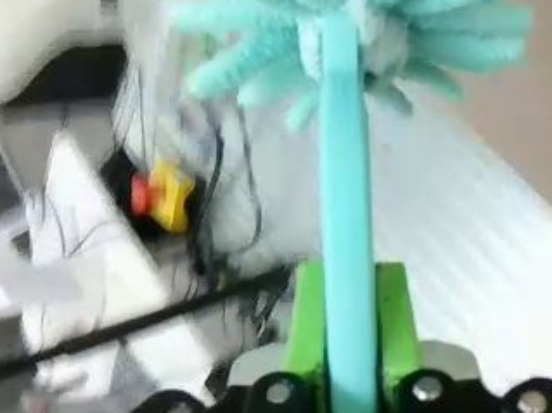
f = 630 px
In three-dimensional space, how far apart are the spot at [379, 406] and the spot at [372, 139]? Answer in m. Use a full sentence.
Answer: The real-world distance between the spot at [379, 406] and the spot at [372, 139] is approximately 0.610 metres.
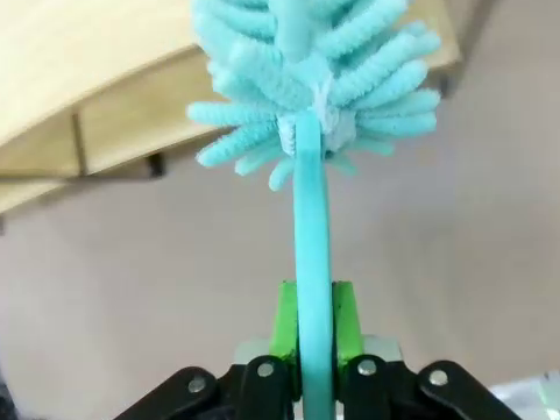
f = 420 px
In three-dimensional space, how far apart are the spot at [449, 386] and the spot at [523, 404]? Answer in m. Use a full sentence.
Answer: The real-world distance between the spot at [449, 386] and the spot at [523, 404] is approximately 0.672 metres.
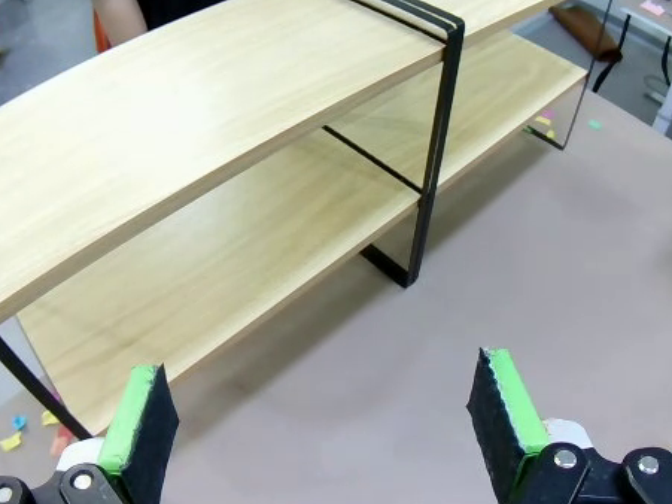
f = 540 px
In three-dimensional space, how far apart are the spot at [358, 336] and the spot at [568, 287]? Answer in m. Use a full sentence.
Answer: The real-world distance between the spot at [358, 336] and the spot at [568, 287] is approximately 0.295 metres.
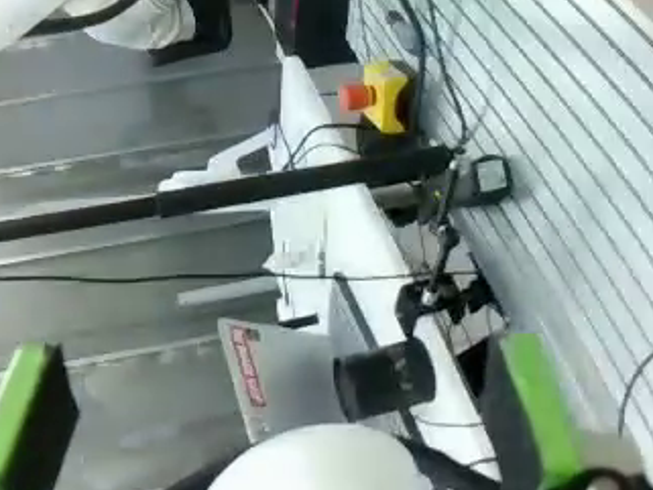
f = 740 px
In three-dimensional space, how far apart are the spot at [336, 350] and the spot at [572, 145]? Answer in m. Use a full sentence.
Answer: The real-world distance between the spot at [336, 350] and the spot at [572, 145] is approximately 0.595 metres.
